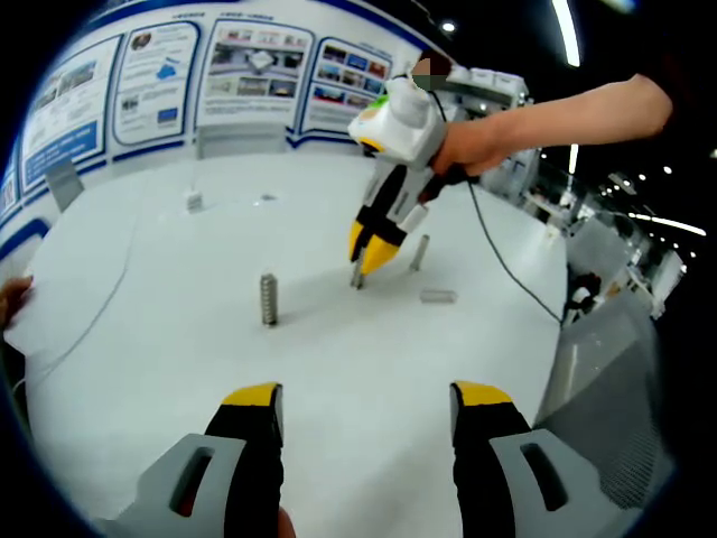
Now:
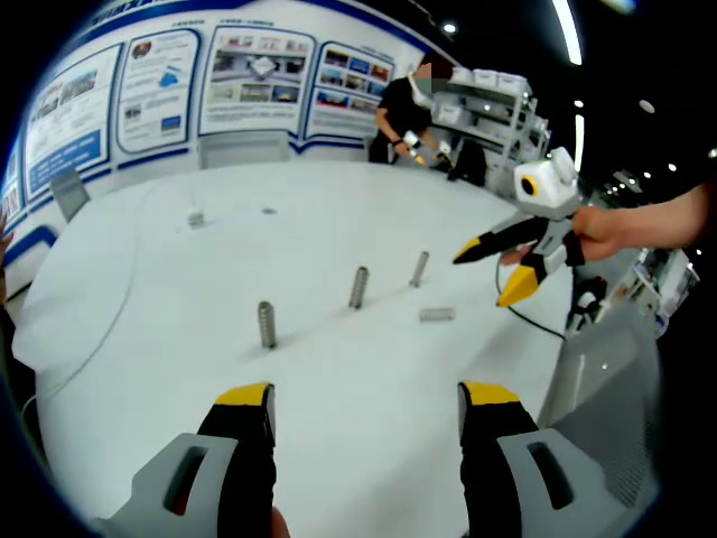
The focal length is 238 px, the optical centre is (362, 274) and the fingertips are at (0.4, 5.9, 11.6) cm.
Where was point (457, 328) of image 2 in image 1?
[458, 311]
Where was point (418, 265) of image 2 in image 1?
[419, 248]
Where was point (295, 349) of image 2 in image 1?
[297, 327]
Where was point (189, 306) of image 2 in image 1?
[187, 284]
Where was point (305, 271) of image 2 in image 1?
[305, 253]
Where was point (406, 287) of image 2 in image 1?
[407, 269]
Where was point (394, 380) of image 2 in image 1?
[399, 360]
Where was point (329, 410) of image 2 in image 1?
[334, 391]
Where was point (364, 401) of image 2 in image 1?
[369, 382]
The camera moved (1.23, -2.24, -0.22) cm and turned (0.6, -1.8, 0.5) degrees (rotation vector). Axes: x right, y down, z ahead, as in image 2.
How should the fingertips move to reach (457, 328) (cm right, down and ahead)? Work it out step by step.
Match in image 1: (458, 311)
Lens distortion: too large to triangulate
Estimated depth ≈ 30.3 cm
Right of the camera ≈ 13.0 cm
Down from the camera ≈ 7.5 cm
From the fingertips = (right, down, depth) - fingertips = (13.0, 7.5, 30.3) - (0.4, 5.9, 11.6) = (12.6, 1.6, 18.7) cm
Would closing now pinch that exact spot? no
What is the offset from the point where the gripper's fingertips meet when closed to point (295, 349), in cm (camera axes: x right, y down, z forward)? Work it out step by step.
Match in image 1: (297, 327)
Lens distortion: too large to triangulate
Estimated depth ≈ 23.3 cm
Right of the camera ≈ -7.0 cm
Down from the camera ≈ 7.8 cm
From the fingertips = (right, down, depth) - fingertips = (-7.0, 7.8, 23.3) - (0.4, 5.9, 11.6) = (-7.4, 1.9, 11.7) cm
Would closing now pinch that exact spot? no
